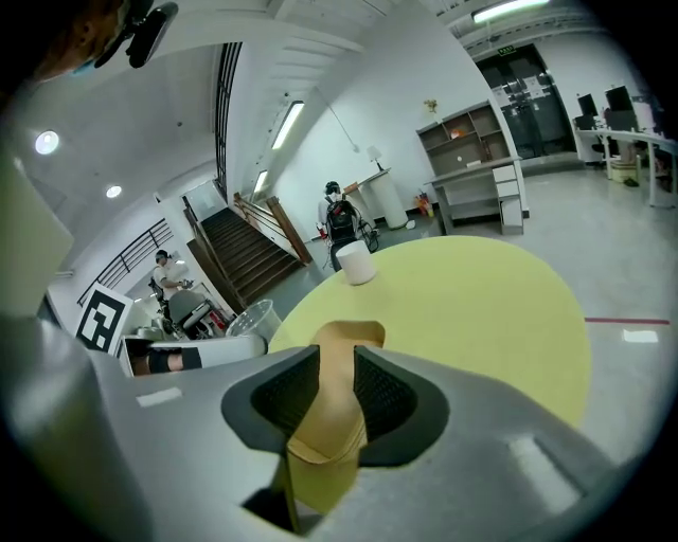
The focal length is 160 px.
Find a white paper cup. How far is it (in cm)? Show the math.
Pixel: (355, 263)
Edges: (343, 269), (371, 256)
Apparent size = √((371 − 343)² + (269 − 256)²) = 31 px
True size ≈ 7.5 cm
Depth = focal length × true size ÷ apparent size = 160 × 7.5 ÷ 31 = 38.7 cm
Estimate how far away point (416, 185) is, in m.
1.849
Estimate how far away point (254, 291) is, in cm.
235.2
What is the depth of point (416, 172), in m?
1.734
